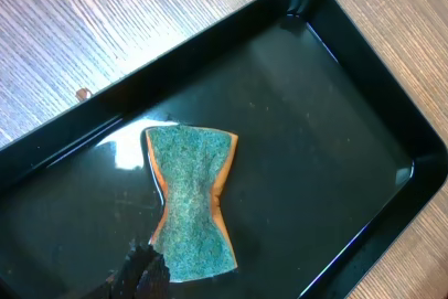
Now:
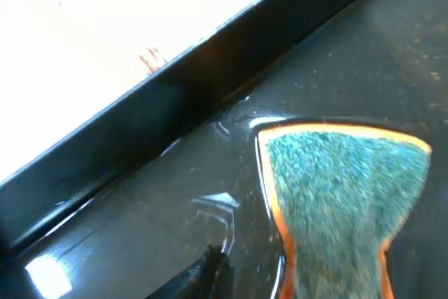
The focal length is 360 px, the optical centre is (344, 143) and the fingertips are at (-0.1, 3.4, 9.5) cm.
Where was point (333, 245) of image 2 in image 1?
[181, 176]
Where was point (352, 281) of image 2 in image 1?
[190, 194]
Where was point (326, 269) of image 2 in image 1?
[177, 187]
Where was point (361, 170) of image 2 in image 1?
[197, 143]
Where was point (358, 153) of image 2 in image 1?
[195, 135]
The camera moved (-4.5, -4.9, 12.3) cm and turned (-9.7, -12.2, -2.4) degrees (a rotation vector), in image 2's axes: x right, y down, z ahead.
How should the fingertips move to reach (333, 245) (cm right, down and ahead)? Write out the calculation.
Same point in image 1: (181, 176)
Lens distortion: small
Without the rotation = (181, 176) rotated by (9.7, 12.2, 2.4) degrees = (267, 110)
Shift in y = 110 - 245 = -135 px
Pixels from centre = 110 - 143 = -33 px
Depth = (focal length · move down - pixels from centre · move ahead) / shift = (360 · (-4.9) - (-33) · 12.3) / (-135) = (-1764 - (-405.9)) / (-135) = -1358.1 / (-135) = 10.1 cm
Right of the camera = (x - centre x) · depth / focal length = (333 - 344) · 10.1 / 360 = -0.3 cm
Down from the camera = (y - centre y) · depth / focal length = (245 - 143) · 10.1 / 360 = 2.9 cm
Offset = (right, down, depth) - fingertips = (-0.3, 2.9, 10.1) - (-0.1, 3.4, 9.5) = (-0.2, -0.5, 0.6) cm
Is that point where the fingertips would close? maybe
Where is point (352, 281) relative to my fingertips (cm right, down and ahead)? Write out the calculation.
Same point in image 1: (190, 194)
Lens distortion: small
Without the rotation = (190, 194) rotated by (9.7, 12.2, 2.4) degrees = (275, 127)
Shift in y = 127 - 281 = -154 px
Pixels from centre = 127 - 143 = -16 px
Depth = (focal length · move down - pixels from centre · move ahead) / shift = (360 · (-4.9) - (-16) · 12.3) / (-154) = (-1764 - (-196.8)) / (-154) = -1567.2 / (-154) = 10.2 cm
Right of the camera = (x - centre x) · depth / focal length = (352 - 344) · 10.2 / 360 = 0.2 cm
Down from the camera = (y - centre y) · depth / focal length = (281 - 143) · 10.2 / 360 = 3.9 cm
Offset = (right, down, depth) - fingertips = (0.2, 3.9, 10.2) - (-0.1, 3.4, 9.5) = (0.3, 0.5, 0.7) cm
Is that point where the fingertips would close? yes
